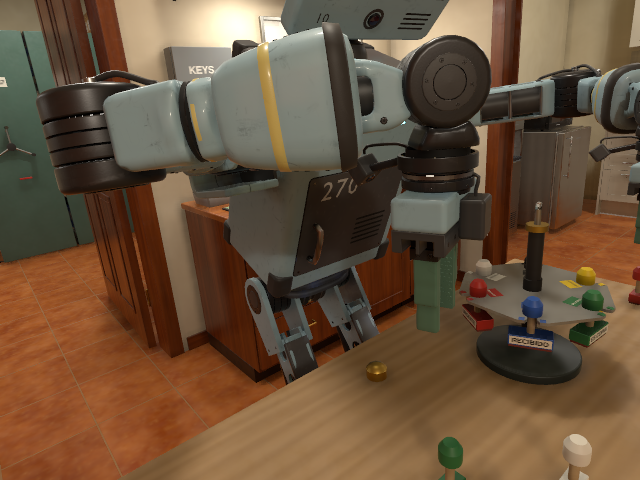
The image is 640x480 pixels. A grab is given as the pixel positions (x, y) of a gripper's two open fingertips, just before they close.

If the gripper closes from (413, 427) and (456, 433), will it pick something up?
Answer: No

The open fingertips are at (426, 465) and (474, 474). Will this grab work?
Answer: Yes

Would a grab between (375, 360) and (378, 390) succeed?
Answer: Yes

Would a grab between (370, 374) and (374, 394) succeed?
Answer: No

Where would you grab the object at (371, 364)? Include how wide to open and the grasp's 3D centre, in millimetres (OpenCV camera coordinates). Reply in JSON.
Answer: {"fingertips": [[359, 378], [392, 371]], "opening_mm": 50, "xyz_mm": [80, 191, 608]}

